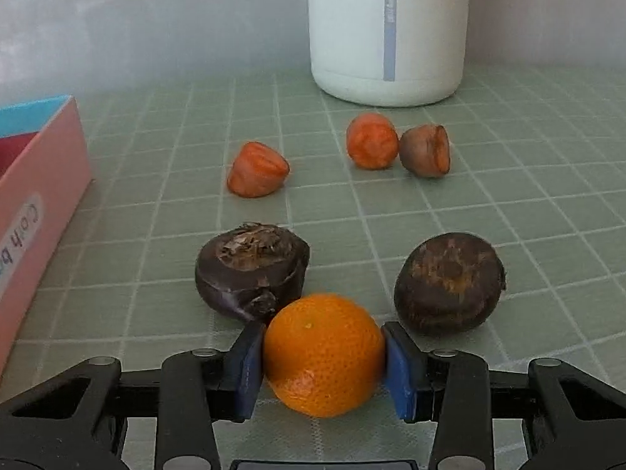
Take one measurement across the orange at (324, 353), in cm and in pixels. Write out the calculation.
Physical size ≈ 3.5 cm
Opposite edges: (324, 294), (324, 417)
Size in pixels = 417 − 294 = 123 px
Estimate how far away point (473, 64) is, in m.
0.434
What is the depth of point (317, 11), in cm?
33.2
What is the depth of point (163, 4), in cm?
39.2
